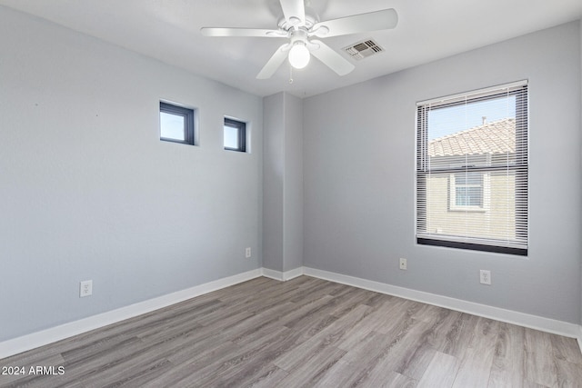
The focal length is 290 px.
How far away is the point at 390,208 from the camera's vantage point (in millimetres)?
3258

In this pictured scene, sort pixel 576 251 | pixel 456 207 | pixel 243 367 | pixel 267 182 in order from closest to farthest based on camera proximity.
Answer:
pixel 243 367 < pixel 576 251 < pixel 456 207 < pixel 267 182

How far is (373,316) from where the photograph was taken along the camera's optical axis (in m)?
2.68

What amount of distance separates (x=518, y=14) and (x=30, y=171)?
12.6ft

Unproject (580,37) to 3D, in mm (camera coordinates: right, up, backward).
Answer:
(2232, 1205, -2221)

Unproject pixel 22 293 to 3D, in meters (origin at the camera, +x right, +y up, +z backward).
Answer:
(-1.95, -0.73, -2.10)

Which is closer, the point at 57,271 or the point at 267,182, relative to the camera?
the point at 57,271

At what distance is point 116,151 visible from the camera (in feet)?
8.46

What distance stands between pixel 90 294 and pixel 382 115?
336 cm

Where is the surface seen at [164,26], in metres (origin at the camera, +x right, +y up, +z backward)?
(-1.01, 1.33, -2.29)

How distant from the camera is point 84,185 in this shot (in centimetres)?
238

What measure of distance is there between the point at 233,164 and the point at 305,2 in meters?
2.08

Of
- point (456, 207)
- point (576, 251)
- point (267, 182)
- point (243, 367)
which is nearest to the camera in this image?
point (243, 367)

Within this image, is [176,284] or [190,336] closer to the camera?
[190,336]

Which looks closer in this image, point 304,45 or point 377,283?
point 304,45

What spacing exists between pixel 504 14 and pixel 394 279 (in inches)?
102

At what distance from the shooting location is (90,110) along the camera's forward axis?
2424 mm

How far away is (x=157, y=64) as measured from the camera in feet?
9.39

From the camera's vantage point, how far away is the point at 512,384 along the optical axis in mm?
1735

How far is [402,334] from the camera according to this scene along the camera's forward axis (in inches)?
92.1

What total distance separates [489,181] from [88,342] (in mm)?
3642

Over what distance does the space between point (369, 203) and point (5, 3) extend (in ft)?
11.7

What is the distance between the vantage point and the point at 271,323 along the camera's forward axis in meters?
2.53
